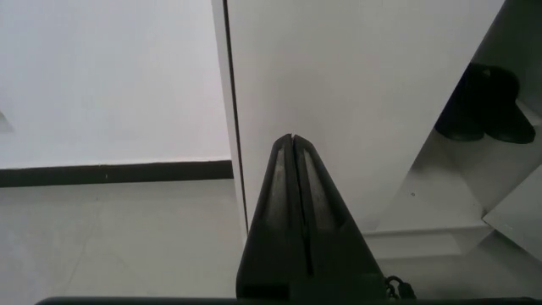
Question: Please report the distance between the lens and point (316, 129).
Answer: Close to 315 mm.

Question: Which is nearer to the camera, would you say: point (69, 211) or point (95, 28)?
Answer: Point (95, 28) is closest.

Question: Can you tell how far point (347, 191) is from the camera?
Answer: I'd say 408 mm.

